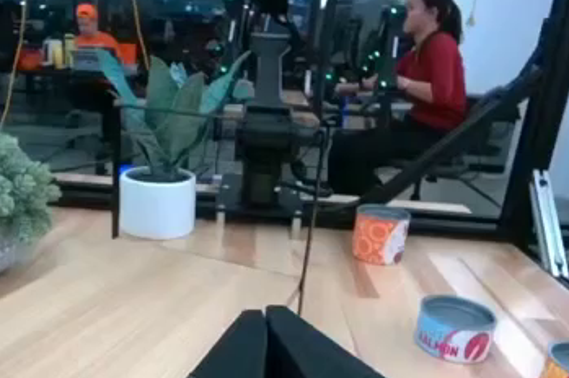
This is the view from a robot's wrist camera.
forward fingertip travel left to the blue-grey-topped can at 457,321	302 millimeters
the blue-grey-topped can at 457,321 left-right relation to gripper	right
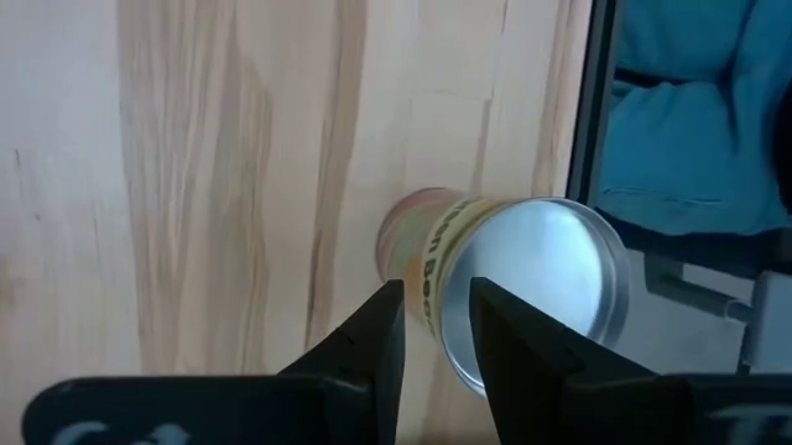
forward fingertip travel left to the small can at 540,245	26 millimeters
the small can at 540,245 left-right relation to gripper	right
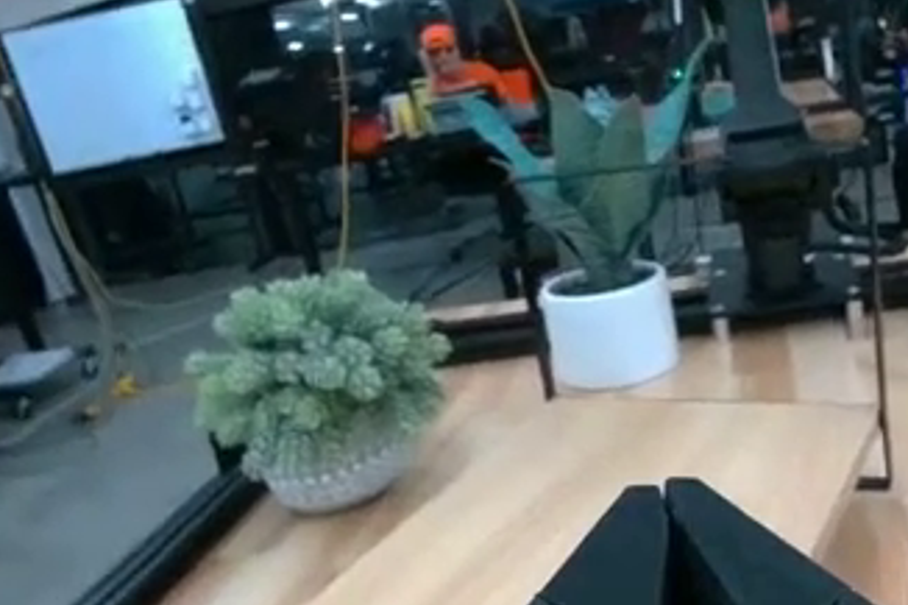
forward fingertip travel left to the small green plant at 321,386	365 millimeters
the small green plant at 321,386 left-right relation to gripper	left
